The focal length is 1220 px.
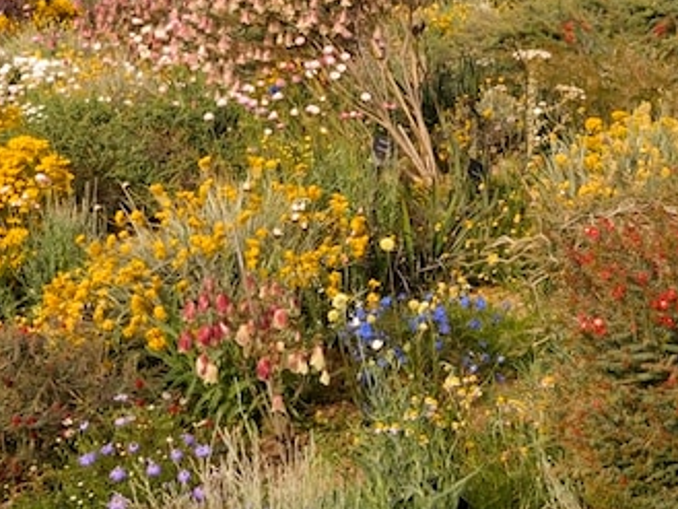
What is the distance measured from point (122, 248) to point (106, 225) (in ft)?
3.71

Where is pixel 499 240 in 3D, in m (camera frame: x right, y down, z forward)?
(0.70, -0.06, 5.26)

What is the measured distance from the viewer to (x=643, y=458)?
3143 millimetres

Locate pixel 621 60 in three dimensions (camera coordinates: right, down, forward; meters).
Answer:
(1.62, -1.11, 6.84)

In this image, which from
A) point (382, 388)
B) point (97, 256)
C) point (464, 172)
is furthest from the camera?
point (464, 172)

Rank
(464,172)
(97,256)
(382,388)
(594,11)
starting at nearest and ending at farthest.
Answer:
(382,388)
(97,256)
(464,172)
(594,11)

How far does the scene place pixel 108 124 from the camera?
6523 millimetres

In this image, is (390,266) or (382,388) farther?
(390,266)

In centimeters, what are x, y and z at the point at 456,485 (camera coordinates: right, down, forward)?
(32, 61, 330)

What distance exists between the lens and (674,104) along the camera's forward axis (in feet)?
21.4

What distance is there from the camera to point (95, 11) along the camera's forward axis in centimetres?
793

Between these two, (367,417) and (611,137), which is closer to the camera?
(367,417)

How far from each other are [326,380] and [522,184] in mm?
2199

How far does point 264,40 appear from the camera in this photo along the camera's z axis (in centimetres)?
633

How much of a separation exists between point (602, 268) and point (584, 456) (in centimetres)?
55

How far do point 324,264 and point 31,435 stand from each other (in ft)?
3.75

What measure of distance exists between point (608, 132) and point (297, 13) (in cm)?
166

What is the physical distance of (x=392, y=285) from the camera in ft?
16.4

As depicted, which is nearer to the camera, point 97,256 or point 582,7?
point 97,256

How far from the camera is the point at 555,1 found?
8160mm

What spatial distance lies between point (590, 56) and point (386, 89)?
1.74 metres

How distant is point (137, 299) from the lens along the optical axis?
4.30 m

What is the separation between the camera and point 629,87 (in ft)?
21.5
